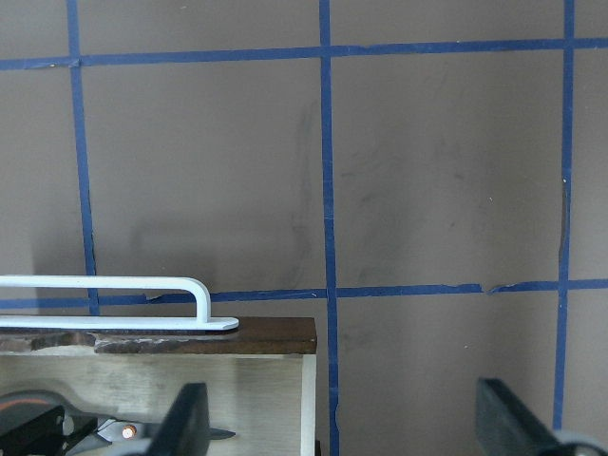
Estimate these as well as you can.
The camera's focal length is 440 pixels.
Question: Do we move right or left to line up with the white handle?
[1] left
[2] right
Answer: [1]

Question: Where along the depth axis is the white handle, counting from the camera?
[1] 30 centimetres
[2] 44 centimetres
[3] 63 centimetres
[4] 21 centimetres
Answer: [1]

